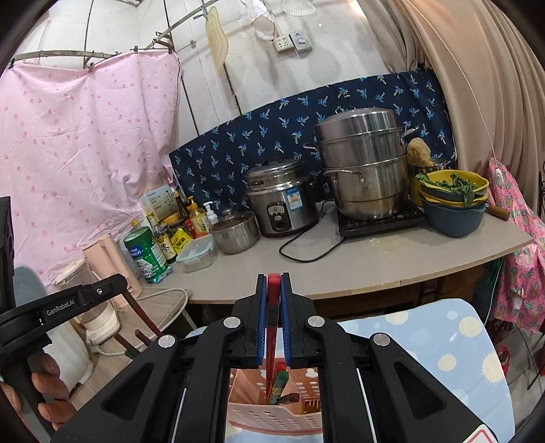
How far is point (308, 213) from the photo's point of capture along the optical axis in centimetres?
76.0

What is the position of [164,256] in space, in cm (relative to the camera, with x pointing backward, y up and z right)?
(-78.0, -11.2, -45.1)

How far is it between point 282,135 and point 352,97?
36.5cm

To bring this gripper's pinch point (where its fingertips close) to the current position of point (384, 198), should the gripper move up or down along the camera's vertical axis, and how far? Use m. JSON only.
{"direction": "up", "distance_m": 0.124}

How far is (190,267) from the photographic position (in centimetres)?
72.4

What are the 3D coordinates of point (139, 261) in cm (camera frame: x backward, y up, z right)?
(-68.3, -12.5, -51.4)

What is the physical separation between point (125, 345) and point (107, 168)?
88.7 cm

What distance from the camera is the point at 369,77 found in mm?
663

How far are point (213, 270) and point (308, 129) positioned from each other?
2.268 feet

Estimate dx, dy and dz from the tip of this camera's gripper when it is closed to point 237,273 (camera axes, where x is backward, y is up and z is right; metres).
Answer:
(-0.510, -0.101, -0.113)

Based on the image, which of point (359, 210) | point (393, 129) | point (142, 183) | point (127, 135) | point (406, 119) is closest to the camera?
point (393, 129)

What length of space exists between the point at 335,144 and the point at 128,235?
0.83 metres

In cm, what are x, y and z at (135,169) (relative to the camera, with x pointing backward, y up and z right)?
(-84.4, 29.3, -67.7)

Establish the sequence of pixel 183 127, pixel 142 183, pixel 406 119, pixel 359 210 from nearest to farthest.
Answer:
pixel 359 210 → pixel 406 119 → pixel 142 183 → pixel 183 127

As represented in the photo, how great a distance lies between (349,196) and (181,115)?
107.0cm

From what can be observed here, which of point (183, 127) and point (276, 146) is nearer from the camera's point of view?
point (276, 146)

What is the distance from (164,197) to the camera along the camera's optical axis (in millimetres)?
1023

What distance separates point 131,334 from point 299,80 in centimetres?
120.4

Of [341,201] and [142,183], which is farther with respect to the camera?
[142,183]

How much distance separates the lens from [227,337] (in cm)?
6.9

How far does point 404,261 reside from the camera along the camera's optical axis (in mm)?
437

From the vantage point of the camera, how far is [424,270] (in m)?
0.38

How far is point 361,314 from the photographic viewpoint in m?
0.52

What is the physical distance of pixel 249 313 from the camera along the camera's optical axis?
0.285 ft

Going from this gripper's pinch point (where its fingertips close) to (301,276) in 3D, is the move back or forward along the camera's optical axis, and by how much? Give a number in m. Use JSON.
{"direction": "forward", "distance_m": 0.397}

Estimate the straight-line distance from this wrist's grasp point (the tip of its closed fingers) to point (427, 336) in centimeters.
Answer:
33.9

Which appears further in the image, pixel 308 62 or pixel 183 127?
pixel 183 127
